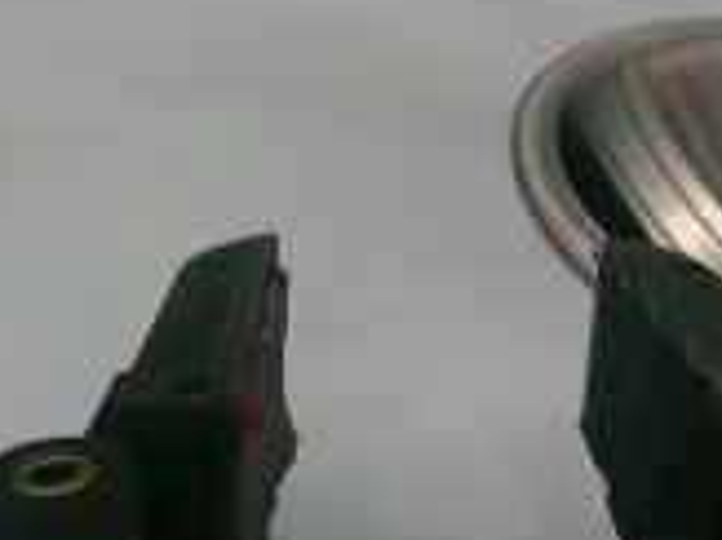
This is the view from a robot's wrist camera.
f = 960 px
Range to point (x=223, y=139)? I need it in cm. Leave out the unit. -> 21.6
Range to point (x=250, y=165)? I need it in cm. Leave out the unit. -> 20.9
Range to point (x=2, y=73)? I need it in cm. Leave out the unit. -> 23.1
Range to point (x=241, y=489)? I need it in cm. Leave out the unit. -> 7.7
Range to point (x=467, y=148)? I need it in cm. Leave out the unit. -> 21.9
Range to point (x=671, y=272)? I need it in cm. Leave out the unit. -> 9.3
